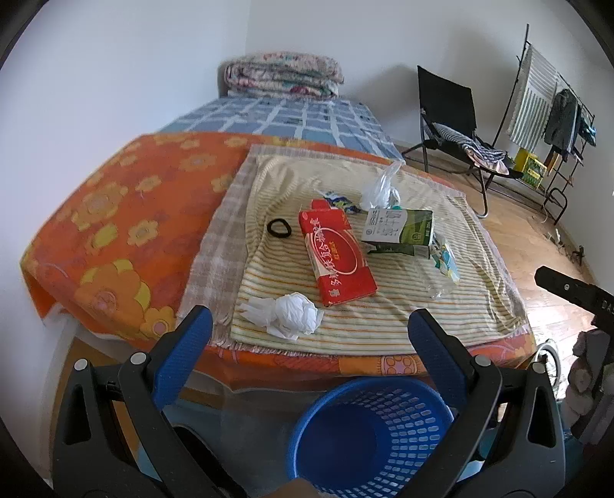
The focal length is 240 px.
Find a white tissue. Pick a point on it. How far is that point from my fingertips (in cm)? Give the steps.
Where the fingertips would meet: at (307, 303), depth ≈ 13.1 cm
White tissue: at (291, 315), depth ≈ 25.1 cm
Ahead = object depth - fingertip depth = 25.1 - 13.1 = 12.0 cm
Right of the fingertips ≈ -1.8 cm
Down from the fingertips ≈ 4.6 cm
Distance = sqrt(ahead^2 + right^2 + down^2) = sqrt(12.0^2 + (-1.8)^2 + 4.6^2) = 13.0 cm
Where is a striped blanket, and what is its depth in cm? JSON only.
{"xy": [484, 310], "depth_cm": 33.1}
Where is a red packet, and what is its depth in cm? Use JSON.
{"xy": [344, 277], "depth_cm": 30.0}
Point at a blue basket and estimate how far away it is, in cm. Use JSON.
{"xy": [363, 439], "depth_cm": 37.4}
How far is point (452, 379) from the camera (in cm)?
6.5
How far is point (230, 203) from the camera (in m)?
0.414
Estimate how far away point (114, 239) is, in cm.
32.7
